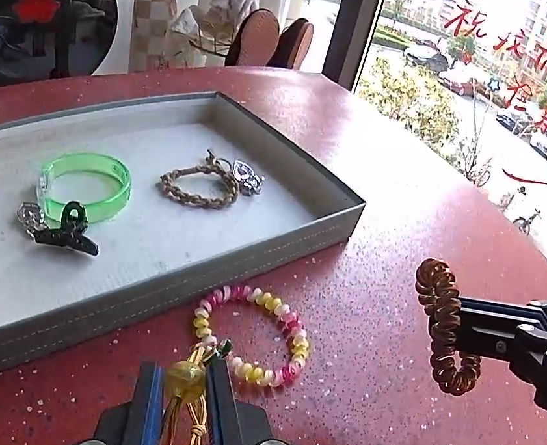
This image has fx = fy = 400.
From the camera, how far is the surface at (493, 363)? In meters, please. 0.270 meters.
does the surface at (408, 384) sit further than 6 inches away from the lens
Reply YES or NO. YES
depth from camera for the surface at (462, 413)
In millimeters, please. That's 226 millimeters.
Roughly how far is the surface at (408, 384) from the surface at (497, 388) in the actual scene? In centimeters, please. Close to 8.8 centimeters.
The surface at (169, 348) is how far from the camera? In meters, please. Roughly 0.205 meters.
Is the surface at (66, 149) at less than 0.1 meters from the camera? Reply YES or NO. NO
